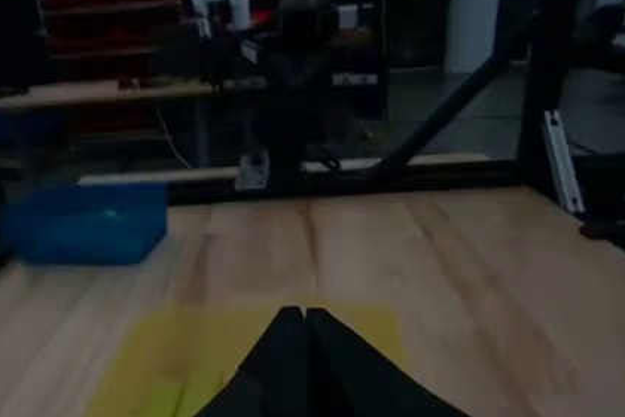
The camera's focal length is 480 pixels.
[request] The length of the blue bin at (52,228) is what in centimeters? Reply in plain English.
[reply] Taking its longest dimension, the blue bin at (52,228) measures about 19.7 cm.
